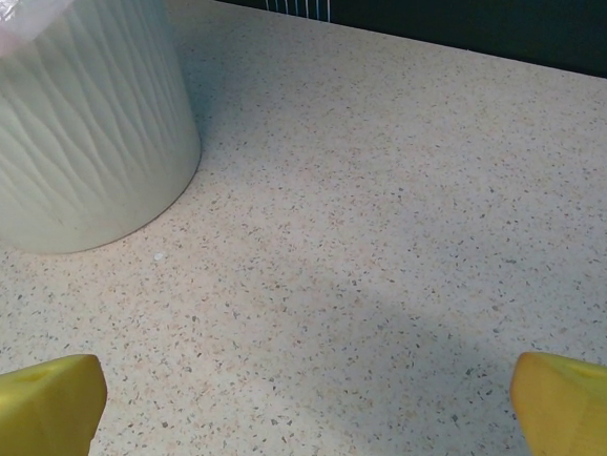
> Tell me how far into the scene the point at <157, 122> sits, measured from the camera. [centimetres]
32.3 cm
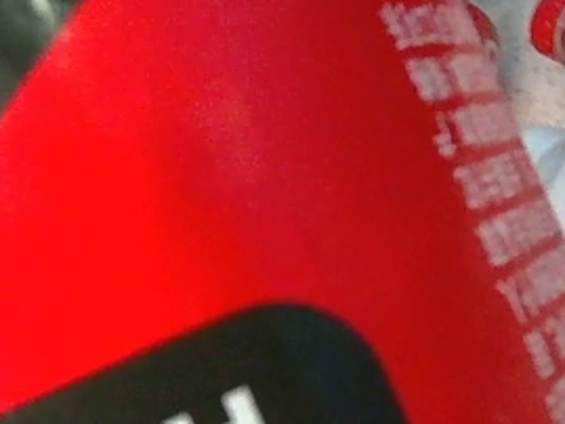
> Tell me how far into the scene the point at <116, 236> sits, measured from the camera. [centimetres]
5.0 cm
